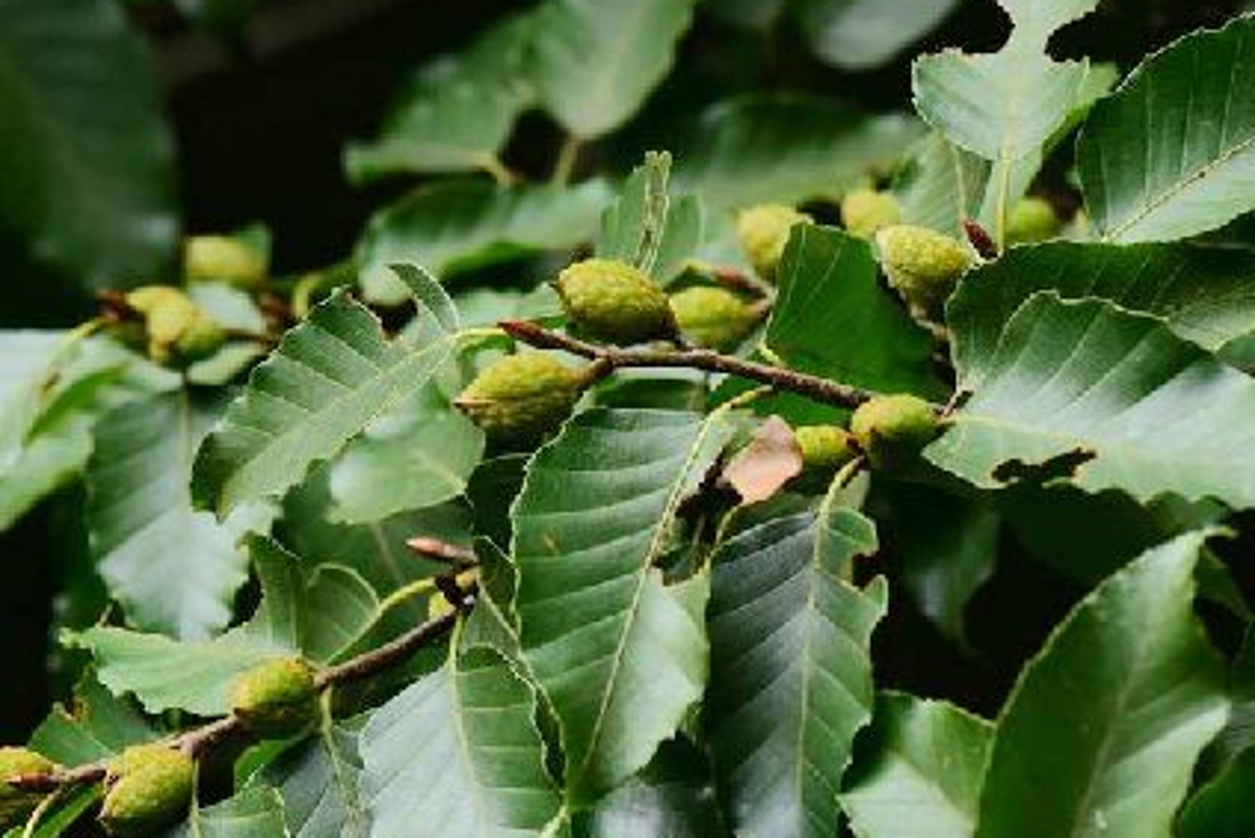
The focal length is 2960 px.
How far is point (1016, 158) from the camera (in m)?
0.485
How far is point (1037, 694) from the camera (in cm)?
41.1
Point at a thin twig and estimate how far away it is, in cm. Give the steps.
Pixel: (691, 359)
Endpoints: (501, 327), (871, 395)
Apparent size = sqrt((871 - 501)**2 + (395 - 327)**2) = 376 px
True size ~ 5.8 cm
Depth = focal length * true size / apparent size = 2960 * 5.8 / 376 = 45.7 cm
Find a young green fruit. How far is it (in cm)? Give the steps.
Pixel: (522, 395)
Endpoints: (463, 410), (590, 377)
Apparent size = sqrt((590 - 463)**2 + (410 - 377)**2) = 131 px
True size ~ 2.1 cm
Depth = focal length * true size / apparent size = 2960 * 2.1 / 131 = 47.5 cm
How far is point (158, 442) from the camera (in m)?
0.552
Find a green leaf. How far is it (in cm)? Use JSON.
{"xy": [1099, 759], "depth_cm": 41.0}
